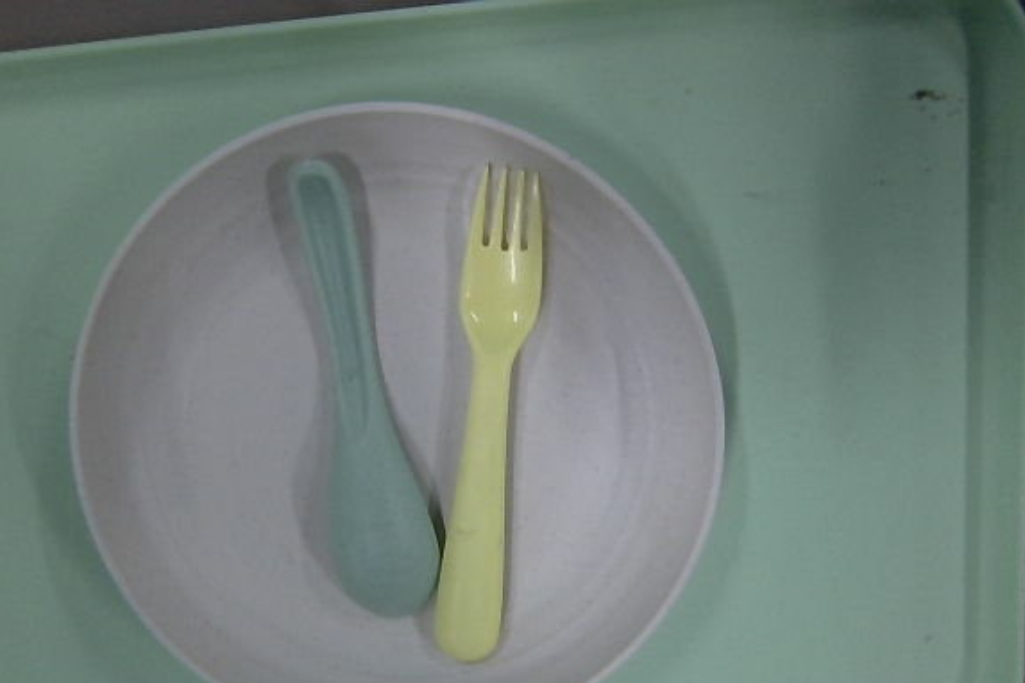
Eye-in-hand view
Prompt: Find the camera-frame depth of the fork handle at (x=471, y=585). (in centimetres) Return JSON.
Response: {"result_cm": 27.3}

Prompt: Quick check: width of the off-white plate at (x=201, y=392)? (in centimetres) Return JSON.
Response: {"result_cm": 20.0}

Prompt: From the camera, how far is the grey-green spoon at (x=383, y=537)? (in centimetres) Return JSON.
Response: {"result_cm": 27.3}

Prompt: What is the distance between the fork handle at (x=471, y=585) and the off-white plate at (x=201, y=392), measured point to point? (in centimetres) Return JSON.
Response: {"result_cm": 10.7}

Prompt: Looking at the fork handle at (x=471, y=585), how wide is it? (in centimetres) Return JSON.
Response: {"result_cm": 1.7}

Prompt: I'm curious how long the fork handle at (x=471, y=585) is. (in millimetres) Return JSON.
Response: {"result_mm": 103}

